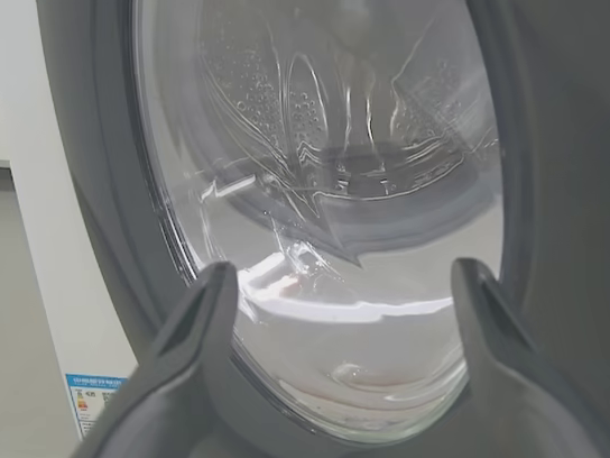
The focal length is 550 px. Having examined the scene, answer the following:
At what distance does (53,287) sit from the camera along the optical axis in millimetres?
531

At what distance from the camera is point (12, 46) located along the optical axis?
16.42 inches

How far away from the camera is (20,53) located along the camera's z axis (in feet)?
1.375

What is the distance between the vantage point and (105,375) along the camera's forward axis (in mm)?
577
